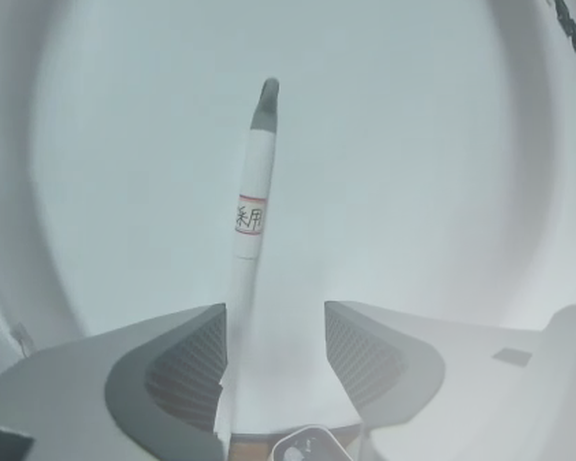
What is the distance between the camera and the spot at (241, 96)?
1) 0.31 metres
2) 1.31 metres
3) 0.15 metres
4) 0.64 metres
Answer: 3) 0.15 metres
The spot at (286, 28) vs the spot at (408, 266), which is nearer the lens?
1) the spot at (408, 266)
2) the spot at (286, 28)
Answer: 2) the spot at (286, 28)
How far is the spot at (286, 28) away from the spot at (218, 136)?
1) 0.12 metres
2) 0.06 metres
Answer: 1) 0.12 metres
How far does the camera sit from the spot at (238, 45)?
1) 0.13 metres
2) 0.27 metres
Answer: 1) 0.13 metres
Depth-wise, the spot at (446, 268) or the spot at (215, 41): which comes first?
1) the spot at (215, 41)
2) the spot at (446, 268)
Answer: 1) the spot at (215, 41)
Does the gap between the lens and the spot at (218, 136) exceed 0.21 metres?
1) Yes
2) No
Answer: 2) No
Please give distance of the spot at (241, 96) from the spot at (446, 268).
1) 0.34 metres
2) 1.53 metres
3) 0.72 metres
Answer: 1) 0.34 metres
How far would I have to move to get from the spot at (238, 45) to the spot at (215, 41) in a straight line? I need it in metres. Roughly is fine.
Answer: 0.02 metres
